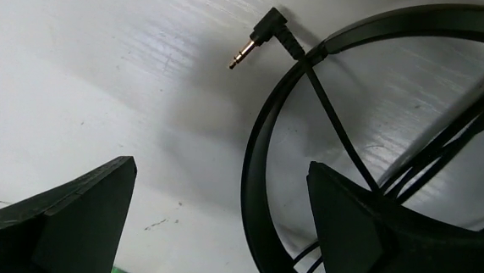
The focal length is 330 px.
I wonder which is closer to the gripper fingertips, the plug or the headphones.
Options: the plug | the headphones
the plug
